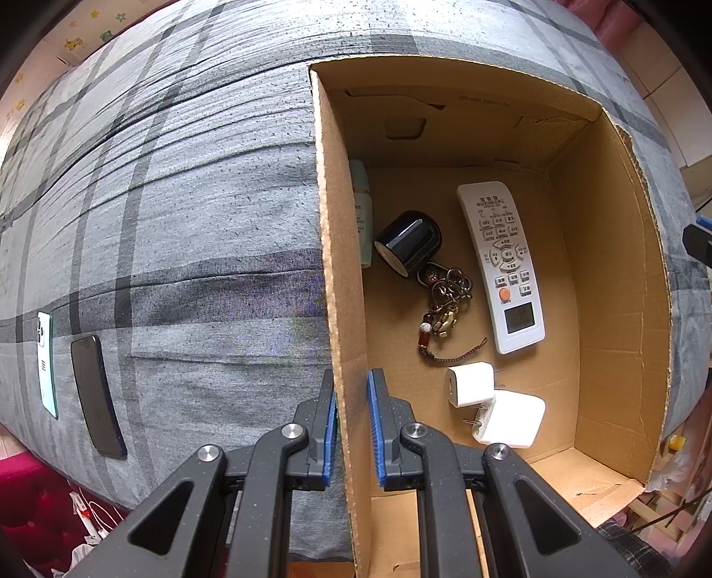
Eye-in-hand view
What's the camera depth reading for the black round cap located at (410,242) (centimeters)?
Answer:
17.2 centimeters.
The pale green bottle located at (363,214) — depth (centimeters)?
Answer:
18.7 centimeters.
Let me know the depth of the white remote located at (501,262). (in centimeters)
Answer:
18.1 centimeters.
What's the camera depth reading for pixel (534,404) (centimeters)?
Answer:
16.5 centimeters.
Quick check: how far is pixel (297,139) from the black round cap located at (410,242) (centimeters)?
Answer:
15.1 centimeters.
what is distance of pixel (404,347) to the camera
(in centimeters)
Answer:
20.0 centimeters.
Need depth of pixel (444,295) from the camera. (in centimeters)
Answer:
19.6 centimeters.
